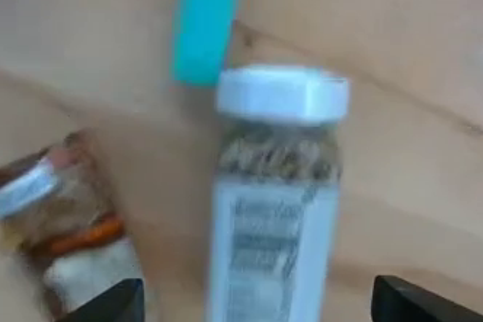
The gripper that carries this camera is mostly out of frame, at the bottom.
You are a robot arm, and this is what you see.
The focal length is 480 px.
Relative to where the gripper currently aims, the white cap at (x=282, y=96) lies 0.7 cm to the right and 4.1 cm up.
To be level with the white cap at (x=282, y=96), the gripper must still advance 5.2 cm.
